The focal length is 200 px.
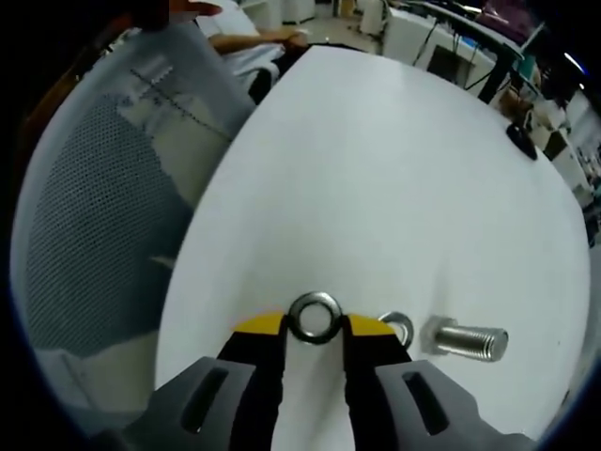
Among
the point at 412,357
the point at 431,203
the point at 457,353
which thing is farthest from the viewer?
the point at 431,203

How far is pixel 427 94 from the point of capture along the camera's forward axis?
0.210m

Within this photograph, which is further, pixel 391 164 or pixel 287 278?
pixel 391 164

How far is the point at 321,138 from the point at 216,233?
0.123 metres

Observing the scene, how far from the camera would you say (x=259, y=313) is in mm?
121

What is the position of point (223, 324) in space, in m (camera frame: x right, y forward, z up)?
(-0.059, 0.117, -0.066)

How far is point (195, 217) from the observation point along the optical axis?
145 mm

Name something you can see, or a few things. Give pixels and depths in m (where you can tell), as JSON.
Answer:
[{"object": "steel bolt", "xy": [466, 340]}, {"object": "metal washer", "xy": [314, 298], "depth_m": 0.121}, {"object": "white table", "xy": [376, 170], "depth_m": 0.157}, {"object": "grey mesh chair", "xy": [113, 187]}]

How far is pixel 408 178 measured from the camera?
154 millimetres

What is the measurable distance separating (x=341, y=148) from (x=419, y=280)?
126 millimetres

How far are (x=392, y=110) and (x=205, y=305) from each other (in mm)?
269

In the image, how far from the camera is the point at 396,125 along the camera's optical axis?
178 millimetres

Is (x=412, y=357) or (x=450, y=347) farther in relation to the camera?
(x=412, y=357)

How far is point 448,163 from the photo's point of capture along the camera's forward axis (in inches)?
6.36

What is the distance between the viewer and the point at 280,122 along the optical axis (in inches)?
7.06

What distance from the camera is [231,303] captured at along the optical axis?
0.123m

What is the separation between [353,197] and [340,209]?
1.5 cm

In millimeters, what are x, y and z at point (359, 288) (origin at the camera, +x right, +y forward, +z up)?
(34, 125, -40)
